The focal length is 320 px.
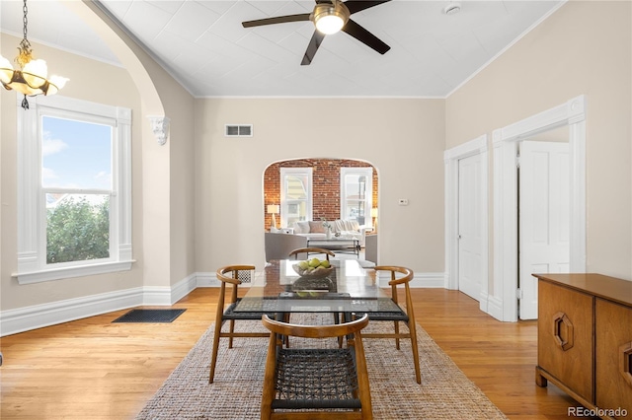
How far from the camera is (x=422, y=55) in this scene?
3580mm

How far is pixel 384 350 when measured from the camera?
2.74 metres

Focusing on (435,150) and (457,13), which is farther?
(435,150)

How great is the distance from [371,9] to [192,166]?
3.29m

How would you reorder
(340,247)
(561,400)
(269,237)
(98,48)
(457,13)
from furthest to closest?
(340,247) → (269,237) → (98,48) → (457,13) → (561,400)

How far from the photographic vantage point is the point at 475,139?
3.96 m

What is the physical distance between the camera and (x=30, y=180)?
3.21 m

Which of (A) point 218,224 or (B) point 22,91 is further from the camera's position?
(A) point 218,224

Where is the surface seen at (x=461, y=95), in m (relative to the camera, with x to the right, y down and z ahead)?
(1.99, -1.57, 4.36)

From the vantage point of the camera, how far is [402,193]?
4883 millimetres

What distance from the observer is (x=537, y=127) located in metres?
2.95

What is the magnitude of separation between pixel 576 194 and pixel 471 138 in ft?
5.84

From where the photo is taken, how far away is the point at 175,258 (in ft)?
13.8

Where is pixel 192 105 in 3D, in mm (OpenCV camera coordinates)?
(-1854, -1559, 4777)

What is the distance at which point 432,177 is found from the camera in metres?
4.87

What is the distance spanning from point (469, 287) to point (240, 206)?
11.5ft

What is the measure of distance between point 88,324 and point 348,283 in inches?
115

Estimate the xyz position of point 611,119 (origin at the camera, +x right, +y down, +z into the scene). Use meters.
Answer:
(2.06, -0.63, 2.22)

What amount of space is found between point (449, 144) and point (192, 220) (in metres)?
4.00

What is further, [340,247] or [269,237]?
[340,247]

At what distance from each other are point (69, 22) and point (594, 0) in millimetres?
4394

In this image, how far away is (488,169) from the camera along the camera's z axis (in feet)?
12.3

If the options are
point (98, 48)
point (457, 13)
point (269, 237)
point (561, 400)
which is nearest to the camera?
point (561, 400)
